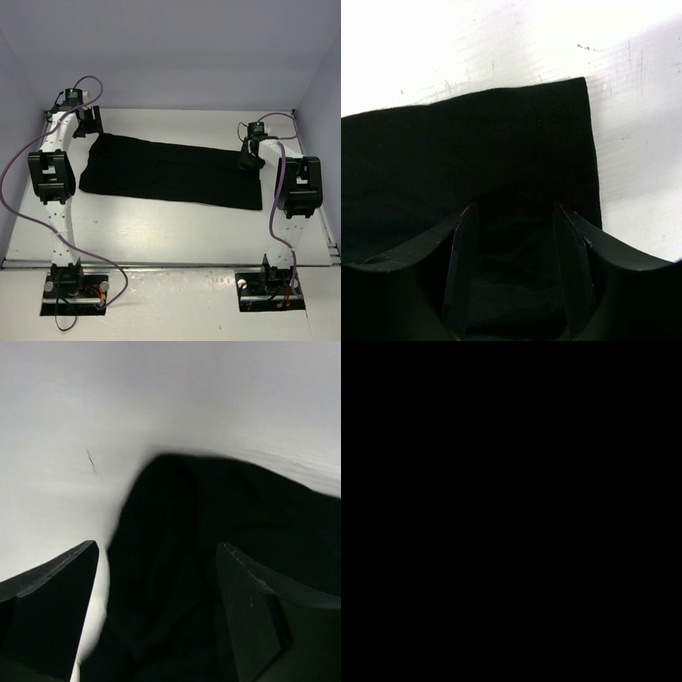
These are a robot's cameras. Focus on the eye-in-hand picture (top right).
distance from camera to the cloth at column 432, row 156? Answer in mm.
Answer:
Depth: 148 millimeters.
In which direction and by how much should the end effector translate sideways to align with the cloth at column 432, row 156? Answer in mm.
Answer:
Something like 44 millimeters left.
